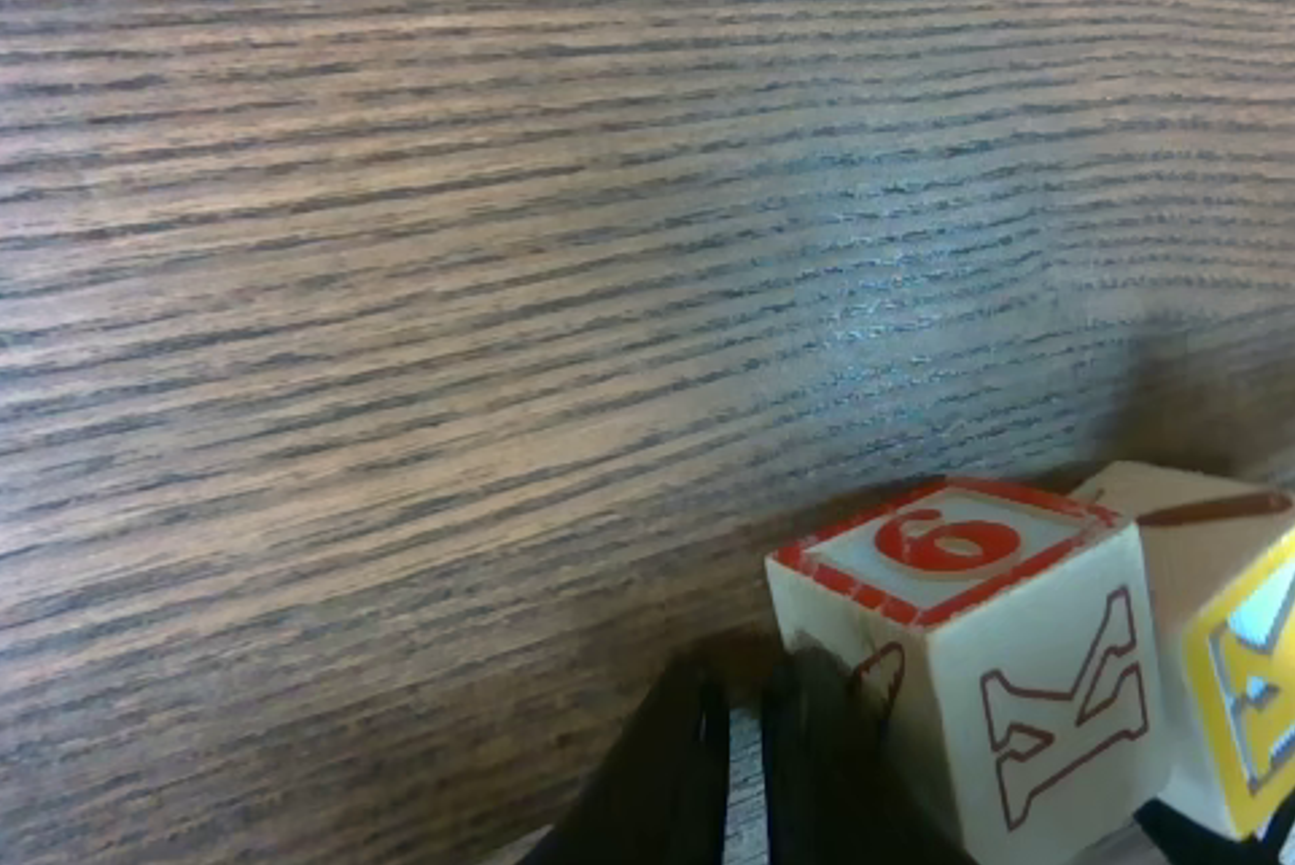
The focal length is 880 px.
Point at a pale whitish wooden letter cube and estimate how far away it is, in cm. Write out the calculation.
Position in the image: (1255, 602)
Edge pixels: (1197, 474), (1288, 792)
Size in the image = sqrt((1288 - 1197)^2 + (792 - 474)^2) = 331 px
Real size: about 3.8 cm
Depth = focal length * real size / size in the image = 880 * 3.8 / 331 = 10.1 cm
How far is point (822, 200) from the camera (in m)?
0.10
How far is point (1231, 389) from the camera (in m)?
0.14
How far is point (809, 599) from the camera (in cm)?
9.1
